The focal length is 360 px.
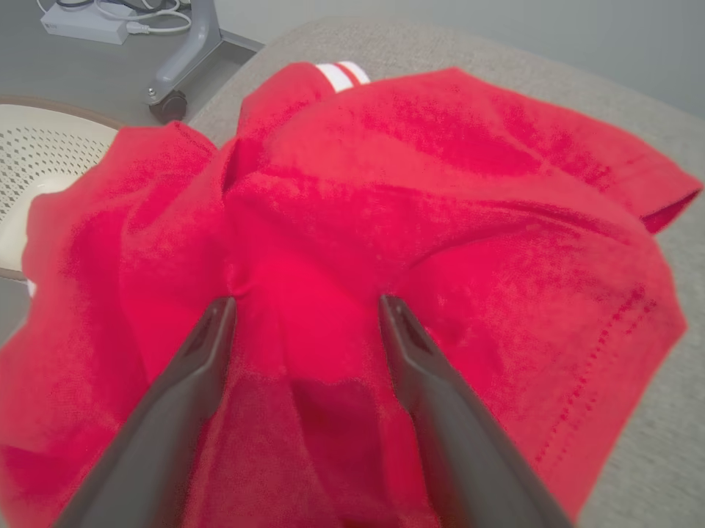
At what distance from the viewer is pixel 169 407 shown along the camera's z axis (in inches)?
2.60

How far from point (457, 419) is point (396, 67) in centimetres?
22.2

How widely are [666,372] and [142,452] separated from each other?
0.174m

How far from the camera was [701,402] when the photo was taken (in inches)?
5.52

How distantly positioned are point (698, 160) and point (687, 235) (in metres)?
0.062

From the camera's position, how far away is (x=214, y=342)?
8.2cm

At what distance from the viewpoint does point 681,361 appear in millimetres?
147

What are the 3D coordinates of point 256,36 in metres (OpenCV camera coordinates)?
(-0.163, -0.391, 0.597)

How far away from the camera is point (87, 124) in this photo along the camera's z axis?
0.474 meters

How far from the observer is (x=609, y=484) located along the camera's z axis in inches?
4.90

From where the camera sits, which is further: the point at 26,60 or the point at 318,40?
the point at 26,60

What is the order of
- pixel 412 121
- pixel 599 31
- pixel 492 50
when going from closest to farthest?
pixel 412 121
pixel 492 50
pixel 599 31

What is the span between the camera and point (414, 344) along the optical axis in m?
0.086

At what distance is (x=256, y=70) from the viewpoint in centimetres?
23.2

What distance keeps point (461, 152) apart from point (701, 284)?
0.133 meters

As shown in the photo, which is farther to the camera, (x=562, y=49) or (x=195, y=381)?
(x=562, y=49)

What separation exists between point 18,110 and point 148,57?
34.3cm

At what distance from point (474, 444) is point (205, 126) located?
0.680 ft

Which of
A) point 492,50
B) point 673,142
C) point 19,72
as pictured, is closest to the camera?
point 673,142

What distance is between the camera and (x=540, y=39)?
44.0 cm

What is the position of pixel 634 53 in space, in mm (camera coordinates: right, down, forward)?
(312, -233, 414)

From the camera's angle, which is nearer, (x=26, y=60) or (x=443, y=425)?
(x=443, y=425)

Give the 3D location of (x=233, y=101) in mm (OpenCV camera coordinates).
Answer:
(-72, -99, 214)
